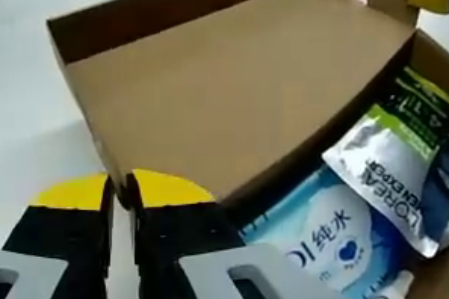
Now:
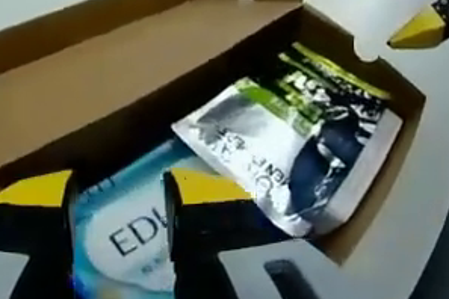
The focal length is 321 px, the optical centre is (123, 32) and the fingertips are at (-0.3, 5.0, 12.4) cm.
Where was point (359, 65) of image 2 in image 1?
out of view
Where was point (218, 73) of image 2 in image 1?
[360, 100]
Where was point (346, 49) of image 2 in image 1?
out of view
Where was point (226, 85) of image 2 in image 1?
[363, 111]
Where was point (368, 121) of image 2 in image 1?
out of view
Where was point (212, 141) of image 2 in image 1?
[358, 169]
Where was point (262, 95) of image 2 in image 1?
[391, 122]
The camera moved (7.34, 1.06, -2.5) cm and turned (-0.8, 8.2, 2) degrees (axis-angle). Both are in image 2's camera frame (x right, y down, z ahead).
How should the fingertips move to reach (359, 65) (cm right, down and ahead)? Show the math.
Same point in image 1: out of view, so can't triangulate
Estimated depth ~ 22.3 cm
Right of the camera ~ 20.6 cm
Down from the camera ~ 2.9 cm
Offset = (right, down, depth) - fingertips = (20.6, 2.9, 22.3) - (-0.3, 5.0, 12.4) = (20.9, -2.1, 9.9) cm
Between the fingers? no
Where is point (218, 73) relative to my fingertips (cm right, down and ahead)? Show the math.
Same point in image 1: (360, 100)
Lens distortion: too large to triangulate
Estimated depth ~ 22.6 cm
Right of the camera ~ 6.9 cm
Down from the camera ~ 3.0 cm
Offset = (right, down, depth) - fingertips = (6.9, 3.0, 22.6) - (-0.3, 5.0, 12.4) = (7.2, -2.0, 10.2) cm
Between the fingers? no
